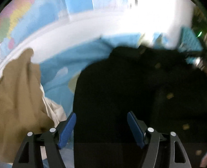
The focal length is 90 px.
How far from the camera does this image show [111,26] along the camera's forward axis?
252 mm

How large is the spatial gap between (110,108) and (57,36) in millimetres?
246

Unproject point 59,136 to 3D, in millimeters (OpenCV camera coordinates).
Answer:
(-42, 48, 61)

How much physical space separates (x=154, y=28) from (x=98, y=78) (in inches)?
16.04

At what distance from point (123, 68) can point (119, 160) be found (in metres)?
0.195

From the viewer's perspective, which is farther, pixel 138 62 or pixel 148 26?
pixel 148 26

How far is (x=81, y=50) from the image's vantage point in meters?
0.259

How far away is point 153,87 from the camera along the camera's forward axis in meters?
0.167

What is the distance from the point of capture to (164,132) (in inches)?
4.48

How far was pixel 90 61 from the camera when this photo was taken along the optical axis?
0.923 feet

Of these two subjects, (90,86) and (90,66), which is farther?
(90,66)

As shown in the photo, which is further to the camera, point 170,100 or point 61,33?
point 61,33

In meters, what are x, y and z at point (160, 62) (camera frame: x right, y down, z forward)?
(0.167, -0.066, 0.203)

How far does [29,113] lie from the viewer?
76 mm

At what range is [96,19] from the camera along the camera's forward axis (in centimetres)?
21.3

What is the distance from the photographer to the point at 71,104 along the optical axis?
0.607 ft

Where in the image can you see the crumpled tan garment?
(15, 99)

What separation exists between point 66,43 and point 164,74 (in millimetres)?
300
